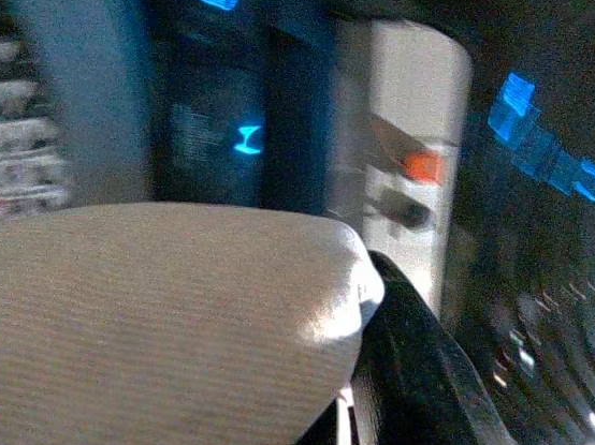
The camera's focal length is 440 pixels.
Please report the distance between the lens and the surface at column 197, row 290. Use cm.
6.0

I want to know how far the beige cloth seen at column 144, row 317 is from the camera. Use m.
0.057

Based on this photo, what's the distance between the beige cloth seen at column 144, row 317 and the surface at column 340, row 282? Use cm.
2.8

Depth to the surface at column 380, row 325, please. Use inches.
2.6

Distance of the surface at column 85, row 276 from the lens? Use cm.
6.1

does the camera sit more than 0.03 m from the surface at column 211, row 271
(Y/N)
Y

